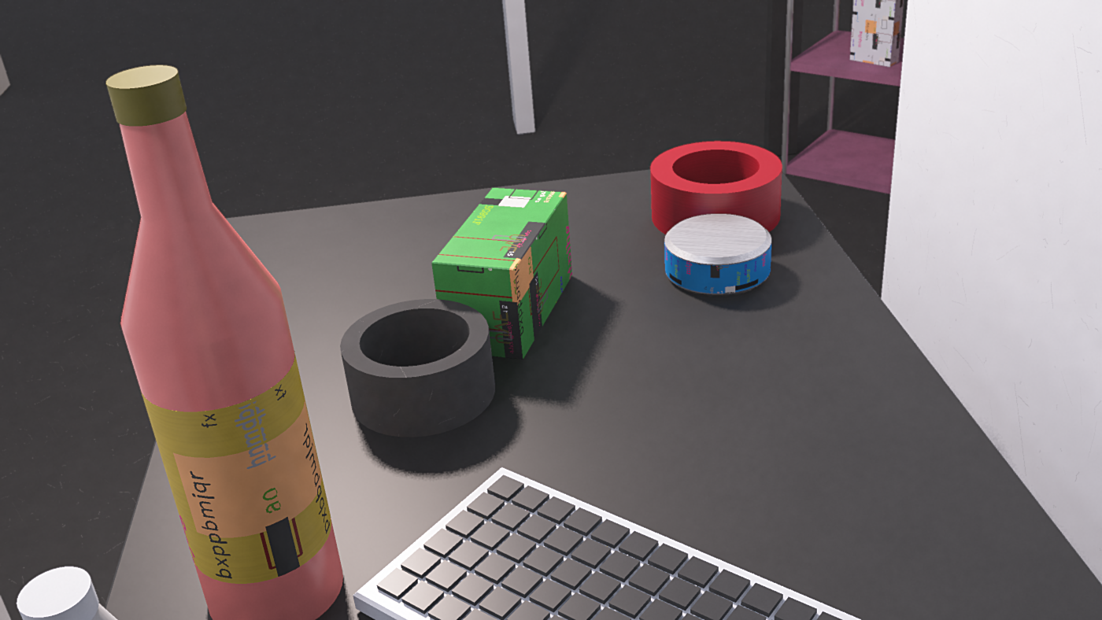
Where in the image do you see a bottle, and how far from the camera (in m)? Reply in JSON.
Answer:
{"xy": [220, 378], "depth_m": 0.525}

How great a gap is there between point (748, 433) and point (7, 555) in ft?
4.239

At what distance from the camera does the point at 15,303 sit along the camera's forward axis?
2.278 meters

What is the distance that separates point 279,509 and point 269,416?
0.055 metres

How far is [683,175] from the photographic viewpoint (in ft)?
3.355

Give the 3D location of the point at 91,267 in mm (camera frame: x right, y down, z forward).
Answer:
(-978, -91, 2396)

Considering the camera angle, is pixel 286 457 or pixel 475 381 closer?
pixel 286 457

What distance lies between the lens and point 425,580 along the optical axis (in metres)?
0.616

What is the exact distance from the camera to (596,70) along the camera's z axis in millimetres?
3278

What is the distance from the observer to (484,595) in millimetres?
602

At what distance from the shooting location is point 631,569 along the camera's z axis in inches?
23.95

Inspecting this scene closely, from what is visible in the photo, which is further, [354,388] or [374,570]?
[354,388]

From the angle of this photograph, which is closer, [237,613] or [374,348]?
[237,613]

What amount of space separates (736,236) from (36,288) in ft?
6.154

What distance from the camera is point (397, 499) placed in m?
0.700

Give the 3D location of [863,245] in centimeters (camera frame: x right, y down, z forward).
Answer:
(62.3, -12.9, 224.0)

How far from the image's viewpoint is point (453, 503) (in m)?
0.693

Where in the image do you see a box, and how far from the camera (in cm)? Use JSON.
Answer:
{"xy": [509, 264], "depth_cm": 79.5}

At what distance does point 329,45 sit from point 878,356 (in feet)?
10.405
